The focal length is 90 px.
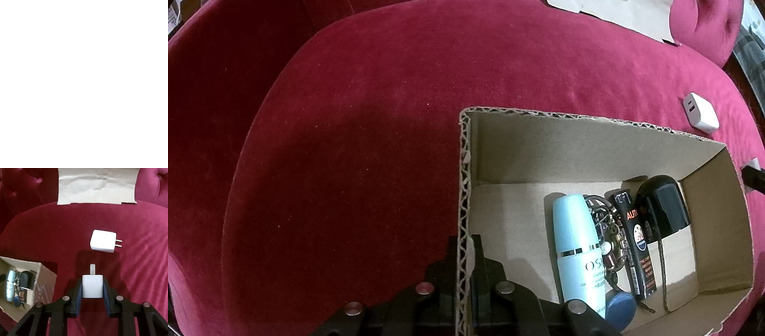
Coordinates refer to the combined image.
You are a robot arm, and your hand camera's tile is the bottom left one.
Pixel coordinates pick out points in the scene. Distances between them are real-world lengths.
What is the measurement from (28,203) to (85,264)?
0.464m

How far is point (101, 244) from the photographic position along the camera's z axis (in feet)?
0.601

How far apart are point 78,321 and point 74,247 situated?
16.8 cm

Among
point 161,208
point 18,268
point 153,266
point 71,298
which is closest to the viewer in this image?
point 71,298

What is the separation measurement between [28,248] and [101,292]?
252 mm

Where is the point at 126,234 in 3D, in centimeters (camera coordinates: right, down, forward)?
(10.8, -4.8, 21.2)

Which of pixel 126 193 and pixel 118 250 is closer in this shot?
pixel 118 250

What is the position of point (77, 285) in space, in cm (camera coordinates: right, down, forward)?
(-0.8, 3.8, 9.9)

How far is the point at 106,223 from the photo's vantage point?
0.777 feet

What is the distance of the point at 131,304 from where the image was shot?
6.1 centimetres

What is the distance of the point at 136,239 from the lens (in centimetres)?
20.1

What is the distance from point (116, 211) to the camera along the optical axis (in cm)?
25.7

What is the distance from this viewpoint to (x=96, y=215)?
0.258 metres

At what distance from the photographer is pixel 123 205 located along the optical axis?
0.270 metres

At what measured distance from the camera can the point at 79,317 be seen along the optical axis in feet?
0.479

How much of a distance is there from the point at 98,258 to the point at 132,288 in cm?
9.9

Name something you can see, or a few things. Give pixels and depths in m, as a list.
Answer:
- red velvet sofa seat (153, 258): 0.170 m
- small white plug adapter (92, 285): 0.105 m
- larger white charger (103, 241): 0.184 m

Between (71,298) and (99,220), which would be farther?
(99,220)
